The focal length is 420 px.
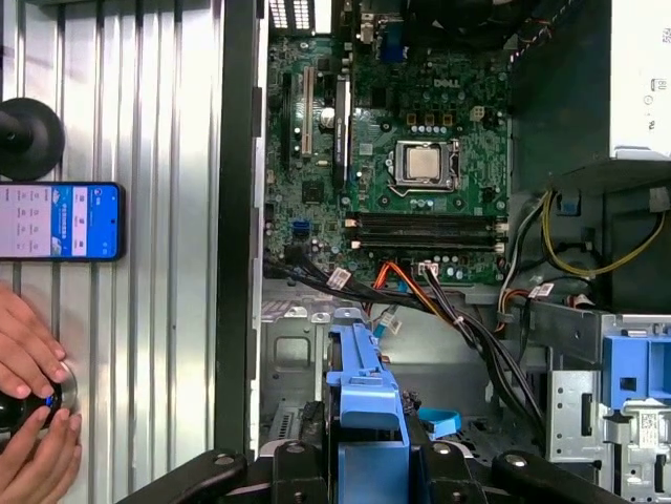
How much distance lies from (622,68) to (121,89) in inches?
17.45

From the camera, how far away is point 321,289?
0.35 meters

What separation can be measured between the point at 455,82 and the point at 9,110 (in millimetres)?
450

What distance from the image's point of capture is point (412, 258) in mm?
405

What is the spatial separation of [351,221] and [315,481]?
313 millimetres

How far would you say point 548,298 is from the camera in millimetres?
338

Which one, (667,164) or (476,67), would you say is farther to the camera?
(476,67)

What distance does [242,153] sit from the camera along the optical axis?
25.4 centimetres

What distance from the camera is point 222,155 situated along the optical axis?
0.829 feet

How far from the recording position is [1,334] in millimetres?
378

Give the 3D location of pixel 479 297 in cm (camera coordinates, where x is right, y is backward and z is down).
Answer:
(14.6, -42.1, 4.2)

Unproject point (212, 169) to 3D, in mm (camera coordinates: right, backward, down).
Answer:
(-127, -426, -90)

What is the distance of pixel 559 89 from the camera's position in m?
0.34

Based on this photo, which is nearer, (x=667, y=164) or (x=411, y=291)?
(x=667, y=164)

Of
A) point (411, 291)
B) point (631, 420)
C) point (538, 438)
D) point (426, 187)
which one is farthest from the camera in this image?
point (426, 187)

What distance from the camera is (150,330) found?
0.42 meters

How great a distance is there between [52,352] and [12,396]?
5.1cm

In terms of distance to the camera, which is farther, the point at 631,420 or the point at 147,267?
the point at 147,267

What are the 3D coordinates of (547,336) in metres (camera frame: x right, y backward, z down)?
(0.174, -0.337, 0.065)

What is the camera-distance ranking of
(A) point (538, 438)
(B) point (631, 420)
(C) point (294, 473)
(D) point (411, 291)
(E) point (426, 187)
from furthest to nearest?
(E) point (426, 187) → (D) point (411, 291) → (A) point (538, 438) → (B) point (631, 420) → (C) point (294, 473)

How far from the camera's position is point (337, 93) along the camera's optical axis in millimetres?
346

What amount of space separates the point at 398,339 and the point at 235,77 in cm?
29.4

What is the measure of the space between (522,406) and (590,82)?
244mm
